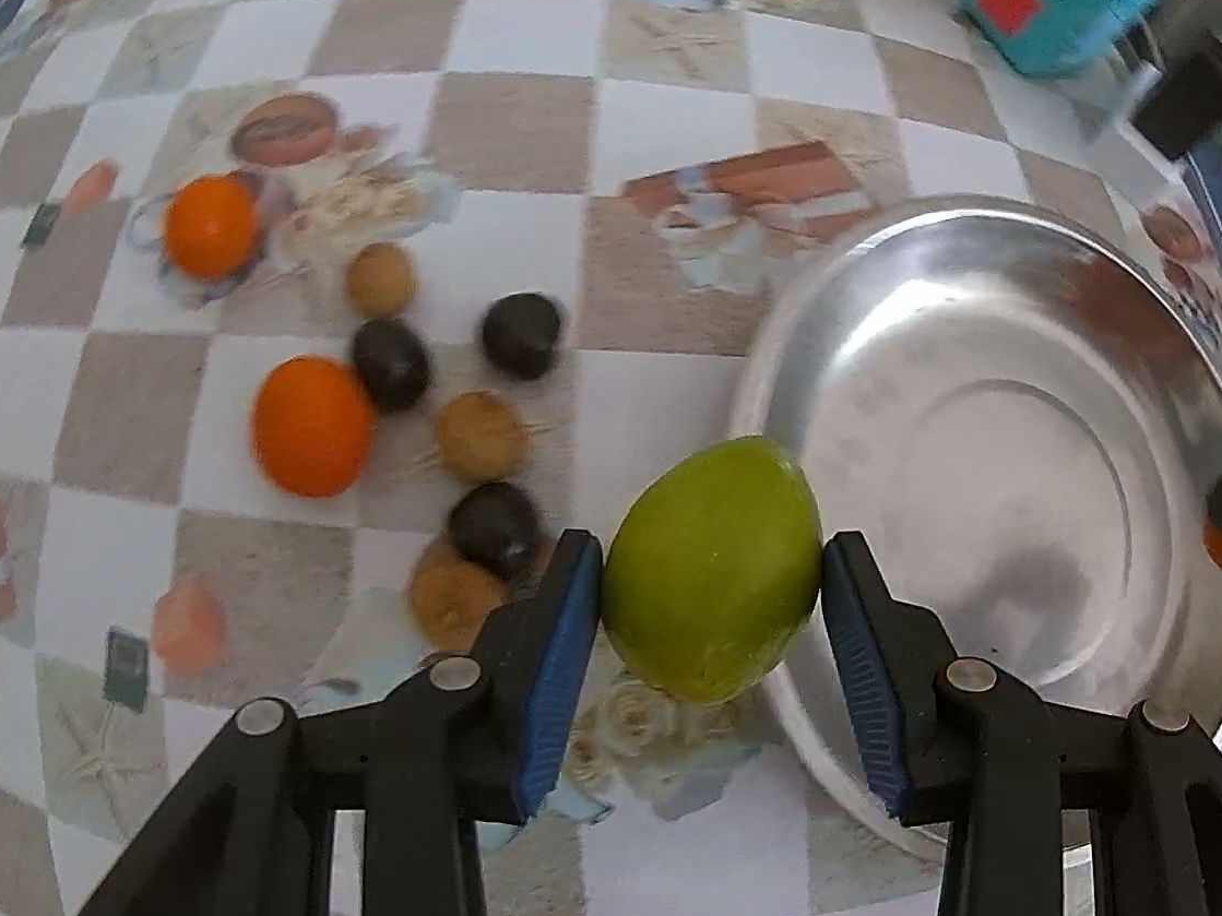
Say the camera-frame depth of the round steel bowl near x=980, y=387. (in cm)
23.7

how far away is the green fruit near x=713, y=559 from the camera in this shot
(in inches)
4.3

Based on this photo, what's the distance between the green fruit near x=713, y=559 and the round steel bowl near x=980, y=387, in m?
0.166

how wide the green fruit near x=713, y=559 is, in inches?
1.5

